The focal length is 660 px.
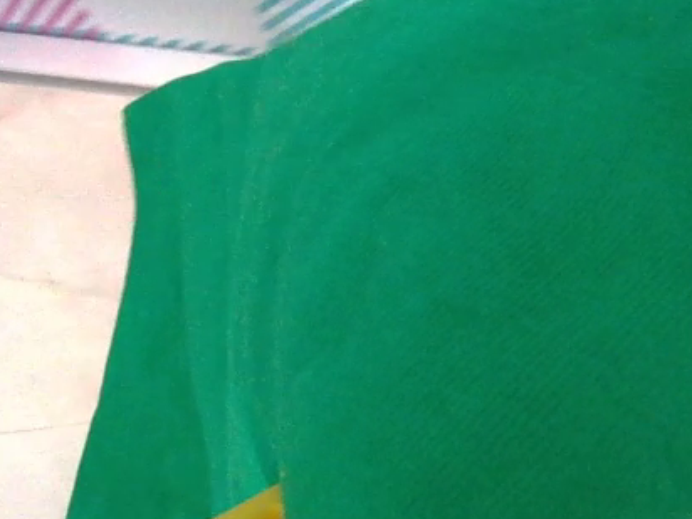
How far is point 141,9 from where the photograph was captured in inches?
11.90

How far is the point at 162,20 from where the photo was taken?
0.308 metres

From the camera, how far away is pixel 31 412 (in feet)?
0.891

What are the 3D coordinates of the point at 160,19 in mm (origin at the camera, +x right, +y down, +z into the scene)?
(-86, -111, 307)

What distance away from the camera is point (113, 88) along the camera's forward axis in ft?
1.022

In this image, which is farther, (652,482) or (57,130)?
(57,130)

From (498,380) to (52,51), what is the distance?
331 millimetres

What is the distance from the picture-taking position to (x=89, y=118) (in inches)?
11.96

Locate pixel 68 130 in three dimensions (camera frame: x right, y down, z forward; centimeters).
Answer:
(-12.8, -6.0, 30.3)

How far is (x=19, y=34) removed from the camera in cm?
33.1

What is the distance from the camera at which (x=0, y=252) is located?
0.953 feet

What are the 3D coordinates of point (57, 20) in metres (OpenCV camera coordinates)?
(-0.141, -0.117, 0.323)

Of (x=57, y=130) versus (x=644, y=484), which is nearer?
(x=644, y=484)

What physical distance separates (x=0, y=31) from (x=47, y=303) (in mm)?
152

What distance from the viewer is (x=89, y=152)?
0.300 meters

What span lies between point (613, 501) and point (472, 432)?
1.2 cm

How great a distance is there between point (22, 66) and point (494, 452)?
0.334 metres

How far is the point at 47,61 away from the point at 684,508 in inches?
13.40

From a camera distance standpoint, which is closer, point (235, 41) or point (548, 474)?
point (548, 474)

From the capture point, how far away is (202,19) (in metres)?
0.301
